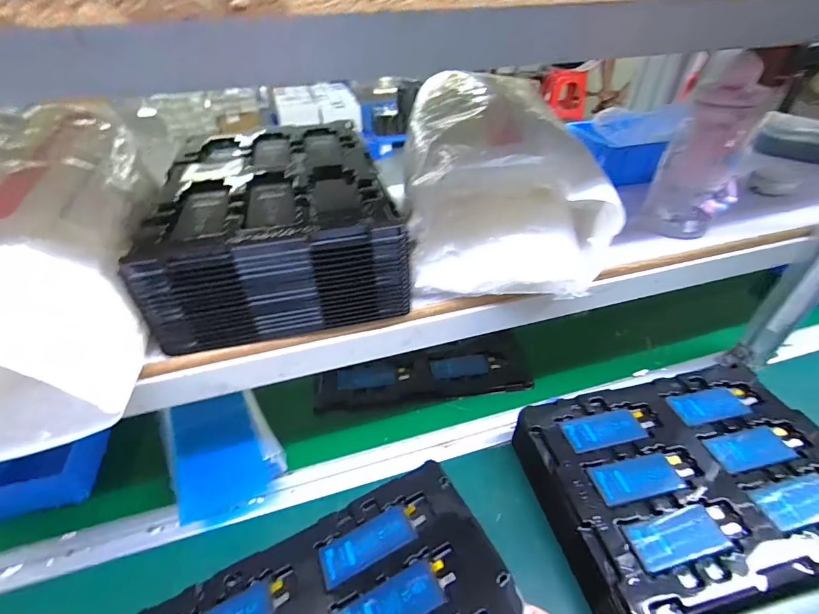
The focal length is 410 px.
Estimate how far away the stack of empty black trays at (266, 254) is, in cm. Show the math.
Edges: (119, 267), (403, 219)
Physical size: about 33.4 cm
Size in pixels = sqrt((403 - 119)^2 + (267 - 219)^2) = 288 px
Distance = focal length * physical size / size in pixels = 410 * 33.4 / 288 = 47.5 cm
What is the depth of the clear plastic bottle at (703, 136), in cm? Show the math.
Edges: (750, 51), (675, 238)
Physical size: about 23.7 cm
Size in pixels = sqrt((750 - 675)^2 + (238 - 51)^2) = 201 px
Distance = focal length * physical size / size in pixels = 410 * 23.7 / 201 = 48.3 cm
